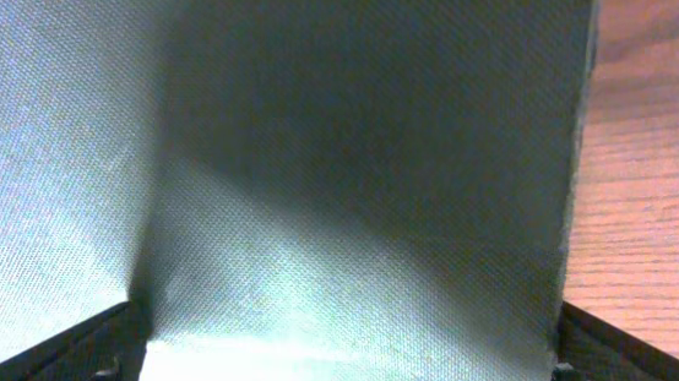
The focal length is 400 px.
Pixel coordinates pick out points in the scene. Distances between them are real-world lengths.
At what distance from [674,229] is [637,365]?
0.11m

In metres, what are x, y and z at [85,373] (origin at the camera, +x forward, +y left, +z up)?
(0.075, 0.049, -0.035)

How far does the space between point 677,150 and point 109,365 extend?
0.581ft

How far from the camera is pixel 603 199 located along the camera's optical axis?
145 millimetres

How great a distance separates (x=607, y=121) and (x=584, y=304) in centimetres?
7.3

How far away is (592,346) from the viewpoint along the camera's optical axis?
71 mm

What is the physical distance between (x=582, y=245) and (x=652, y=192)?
0.095 ft

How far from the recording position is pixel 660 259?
0.489ft

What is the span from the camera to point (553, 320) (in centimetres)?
8.3

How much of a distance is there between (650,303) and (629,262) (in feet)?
0.06

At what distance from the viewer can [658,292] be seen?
154 mm

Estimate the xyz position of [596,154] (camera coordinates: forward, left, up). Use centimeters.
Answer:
(14.0, -8.9, 1.2)

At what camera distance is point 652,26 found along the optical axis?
12.3 centimetres

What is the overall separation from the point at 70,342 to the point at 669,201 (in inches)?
7.10

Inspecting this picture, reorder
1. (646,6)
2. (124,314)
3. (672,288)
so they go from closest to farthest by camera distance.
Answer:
1. (124,314)
2. (646,6)
3. (672,288)

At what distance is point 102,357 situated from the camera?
8.0 centimetres

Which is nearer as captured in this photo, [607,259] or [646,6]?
[646,6]

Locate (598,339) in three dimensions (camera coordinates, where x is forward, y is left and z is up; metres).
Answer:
(0.071, -0.045, -0.026)

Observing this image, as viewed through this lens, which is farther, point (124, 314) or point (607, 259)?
point (607, 259)

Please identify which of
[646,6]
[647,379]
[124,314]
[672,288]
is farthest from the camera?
[672,288]

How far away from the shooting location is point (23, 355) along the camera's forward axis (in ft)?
0.21

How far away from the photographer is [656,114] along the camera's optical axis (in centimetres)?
13.2
